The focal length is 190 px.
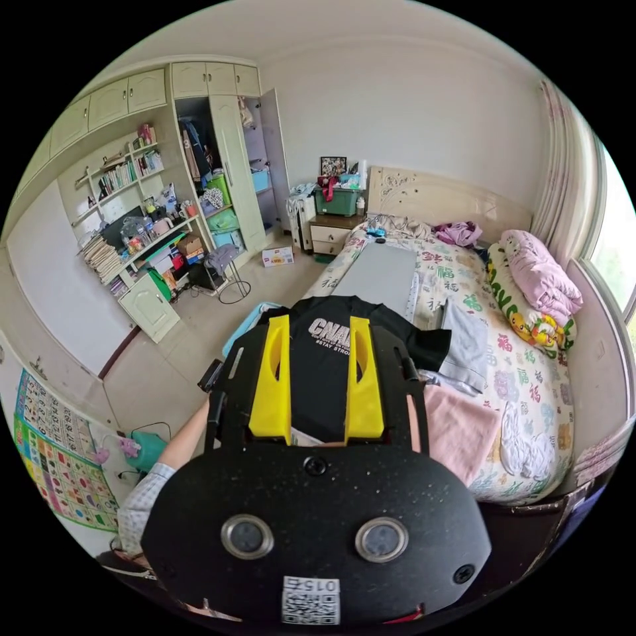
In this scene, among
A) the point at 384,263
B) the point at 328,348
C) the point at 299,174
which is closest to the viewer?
the point at 328,348

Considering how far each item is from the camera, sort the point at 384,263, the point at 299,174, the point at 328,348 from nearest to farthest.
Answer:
the point at 328,348, the point at 384,263, the point at 299,174

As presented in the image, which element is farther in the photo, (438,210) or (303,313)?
(438,210)

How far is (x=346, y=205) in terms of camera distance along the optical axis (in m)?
1.827

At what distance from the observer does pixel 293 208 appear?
1909 mm

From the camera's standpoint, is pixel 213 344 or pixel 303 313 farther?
pixel 213 344

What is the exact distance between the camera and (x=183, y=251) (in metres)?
1.702

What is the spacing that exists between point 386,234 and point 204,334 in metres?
2.046

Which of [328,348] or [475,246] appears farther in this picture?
[475,246]

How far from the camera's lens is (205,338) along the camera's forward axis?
1.603 meters

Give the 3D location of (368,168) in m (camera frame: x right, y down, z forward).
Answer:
(0.566, -1.769, 1.668)

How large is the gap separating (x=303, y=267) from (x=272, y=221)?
1237mm

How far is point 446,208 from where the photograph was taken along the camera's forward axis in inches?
60.54

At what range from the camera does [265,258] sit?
2.196 metres

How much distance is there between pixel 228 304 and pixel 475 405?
215.0 cm

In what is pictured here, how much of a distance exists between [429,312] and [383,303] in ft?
0.915

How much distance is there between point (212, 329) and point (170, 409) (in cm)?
84.7

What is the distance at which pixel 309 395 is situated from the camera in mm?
718

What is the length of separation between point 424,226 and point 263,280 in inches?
74.44

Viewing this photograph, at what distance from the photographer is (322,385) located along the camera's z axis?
0.743 meters

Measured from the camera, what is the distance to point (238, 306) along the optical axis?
1.850 metres

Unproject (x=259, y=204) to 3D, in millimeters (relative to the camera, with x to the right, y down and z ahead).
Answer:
(-899, -1767, 2378)

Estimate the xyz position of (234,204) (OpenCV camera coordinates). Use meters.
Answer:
(-1.026, -1.432, 1.859)
